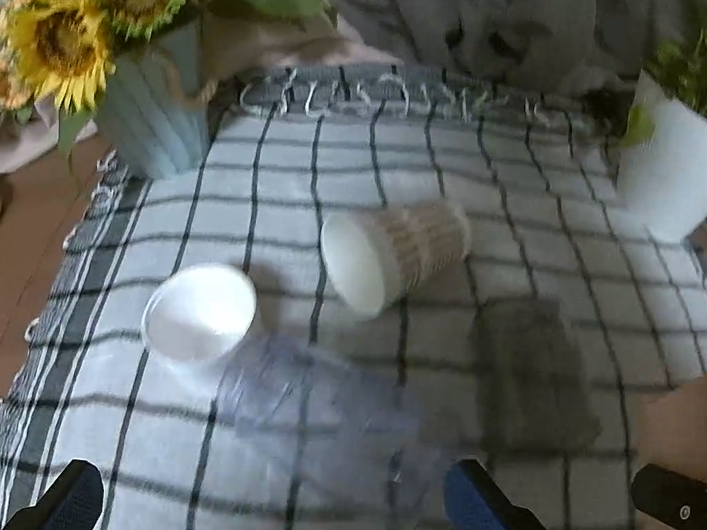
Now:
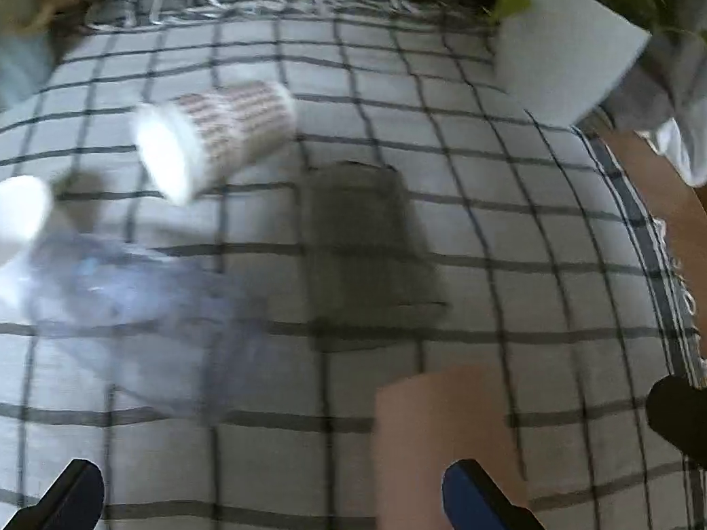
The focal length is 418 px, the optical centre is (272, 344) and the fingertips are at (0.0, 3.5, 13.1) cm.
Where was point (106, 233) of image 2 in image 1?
[293, 334]
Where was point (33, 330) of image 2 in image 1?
[211, 417]
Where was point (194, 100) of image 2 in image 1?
[389, 217]
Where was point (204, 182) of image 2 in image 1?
[395, 298]
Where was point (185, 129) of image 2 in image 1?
[386, 248]
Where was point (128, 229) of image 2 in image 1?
[313, 332]
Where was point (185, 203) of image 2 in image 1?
[375, 316]
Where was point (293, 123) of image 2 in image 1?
[467, 245]
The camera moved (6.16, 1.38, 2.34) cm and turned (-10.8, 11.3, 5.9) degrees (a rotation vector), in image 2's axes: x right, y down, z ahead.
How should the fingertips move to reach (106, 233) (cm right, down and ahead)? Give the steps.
Same point in image 1: (293, 334)
Lens distortion: too large to triangulate
Depth ≈ 25.4 cm
Right of the camera ≈ -11.0 cm
Down from the camera ≈ -7.4 cm
Offset = (right, down, depth) − fingertips = (-11.0, -7.4, 25.4) − (0.0, 3.5, 13.1) = (-11.0, -10.9, 12.3) cm
Between the fingers? no
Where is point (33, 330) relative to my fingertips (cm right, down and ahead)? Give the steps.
Same point in image 1: (211, 417)
Lens distortion: too large to triangulate
Depth ≈ 23.4 cm
Right of the camera ≈ -15.2 cm
Down from the camera ≈ -0.9 cm
Offset = (right, down, depth) − fingertips = (-15.2, -0.9, 23.4) − (0.0, 3.5, 13.1) = (-15.2, -4.4, 10.3) cm
Between the fingers? no
